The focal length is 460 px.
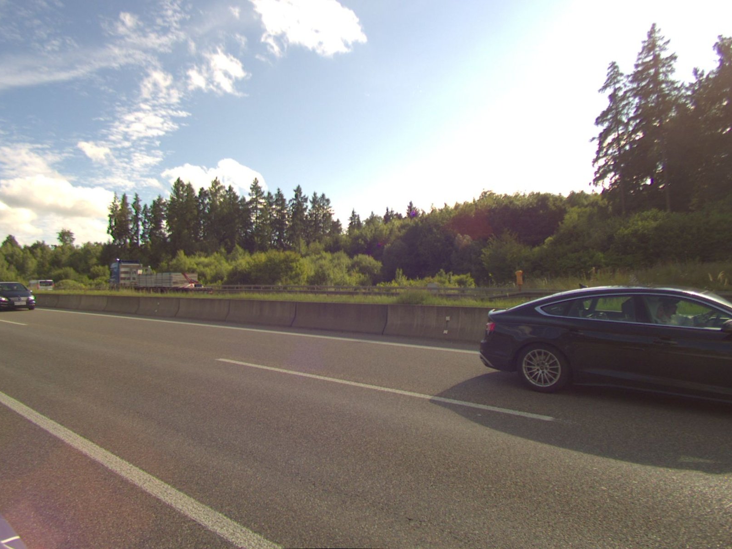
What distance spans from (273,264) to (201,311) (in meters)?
33.0

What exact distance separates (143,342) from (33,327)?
7.67 metres

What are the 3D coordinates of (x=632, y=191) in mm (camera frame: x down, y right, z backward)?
(-13007, 42478, -76177)

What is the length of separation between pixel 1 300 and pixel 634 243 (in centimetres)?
4418

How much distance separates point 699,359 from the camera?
199 inches

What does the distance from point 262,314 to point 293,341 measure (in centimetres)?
456

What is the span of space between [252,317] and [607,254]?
3327cm

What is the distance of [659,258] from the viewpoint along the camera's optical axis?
3658 centimetres

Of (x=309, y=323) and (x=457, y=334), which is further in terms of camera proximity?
(x=309, y=323)

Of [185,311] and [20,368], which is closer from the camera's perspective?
[20,368]

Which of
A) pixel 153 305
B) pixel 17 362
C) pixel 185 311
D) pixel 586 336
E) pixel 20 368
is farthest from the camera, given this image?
pixel 153 305

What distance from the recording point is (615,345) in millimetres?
5539

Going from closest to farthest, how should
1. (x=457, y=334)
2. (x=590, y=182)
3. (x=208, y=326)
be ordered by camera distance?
(x=457, y=334) < (x=208, y=326) < (x=590, y=182)

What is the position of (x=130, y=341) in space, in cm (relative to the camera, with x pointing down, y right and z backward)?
(167, -609, -1140)

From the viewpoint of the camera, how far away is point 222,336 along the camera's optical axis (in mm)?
12402

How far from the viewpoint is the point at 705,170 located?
65640 millimetres

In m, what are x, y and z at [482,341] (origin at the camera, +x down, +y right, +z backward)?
(0.92, 1.63, -6.56)

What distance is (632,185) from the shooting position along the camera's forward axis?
75.7m

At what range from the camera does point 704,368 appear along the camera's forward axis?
16.6 feet

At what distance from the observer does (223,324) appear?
1607 centimetres

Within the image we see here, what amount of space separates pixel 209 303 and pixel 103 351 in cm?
765

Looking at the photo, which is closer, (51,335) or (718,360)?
(718,360)

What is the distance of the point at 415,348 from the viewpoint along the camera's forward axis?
32.6ft
